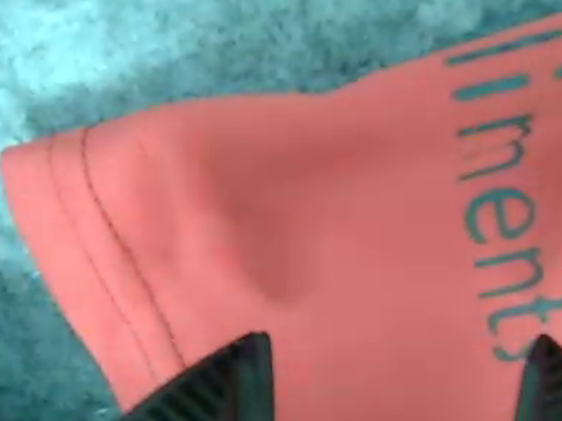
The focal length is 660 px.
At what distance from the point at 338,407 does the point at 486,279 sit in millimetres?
45

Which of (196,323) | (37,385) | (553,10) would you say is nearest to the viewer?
(553,10)

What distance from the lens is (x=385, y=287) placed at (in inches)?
5.30

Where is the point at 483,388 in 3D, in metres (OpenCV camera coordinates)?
(0.046, 0.040, 0.145)

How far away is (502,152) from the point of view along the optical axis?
0.121 metres

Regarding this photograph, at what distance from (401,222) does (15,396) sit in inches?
3.91

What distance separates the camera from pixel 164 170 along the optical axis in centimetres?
11.8

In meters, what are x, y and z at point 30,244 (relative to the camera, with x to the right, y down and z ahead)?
(-0.046, 0.006, 0.123)

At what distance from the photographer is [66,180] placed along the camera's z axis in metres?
0.117

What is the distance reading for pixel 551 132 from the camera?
0.120 metres

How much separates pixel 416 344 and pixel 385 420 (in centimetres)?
2.3

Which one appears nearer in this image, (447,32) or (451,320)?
(447,32)

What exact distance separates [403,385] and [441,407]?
11 mm

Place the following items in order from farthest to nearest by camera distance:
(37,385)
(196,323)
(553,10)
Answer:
(37,385) > (196,323) > (553,10)

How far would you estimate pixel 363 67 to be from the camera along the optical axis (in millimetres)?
119

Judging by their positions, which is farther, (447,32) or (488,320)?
(488,320)

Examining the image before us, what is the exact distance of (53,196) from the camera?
11.8 cm

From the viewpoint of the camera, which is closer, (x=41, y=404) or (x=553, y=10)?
(x=553, y=10)

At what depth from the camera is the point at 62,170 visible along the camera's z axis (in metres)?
0.116

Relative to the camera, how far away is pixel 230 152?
0.388ft

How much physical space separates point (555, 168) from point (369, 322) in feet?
0.158

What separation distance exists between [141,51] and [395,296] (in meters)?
0.068

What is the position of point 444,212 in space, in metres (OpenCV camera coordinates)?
(0.032, 0.000, 0.127)
